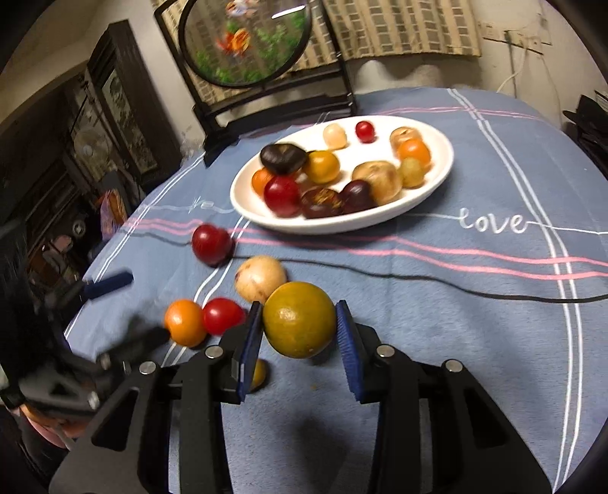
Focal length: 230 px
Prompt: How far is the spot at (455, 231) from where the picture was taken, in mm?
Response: About 158 millimeters from the camera.

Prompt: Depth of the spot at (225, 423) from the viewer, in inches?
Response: Roughly 4.6 inches.

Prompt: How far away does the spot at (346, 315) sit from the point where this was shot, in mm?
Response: Approximately 105 millimeters.

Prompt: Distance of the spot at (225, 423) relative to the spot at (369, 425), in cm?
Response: Roughly 9.2 centimeters in a straight line.

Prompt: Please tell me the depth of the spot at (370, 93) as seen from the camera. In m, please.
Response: I'd estimate 0.486 meters.

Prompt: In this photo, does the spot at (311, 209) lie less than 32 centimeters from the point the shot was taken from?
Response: Yes.

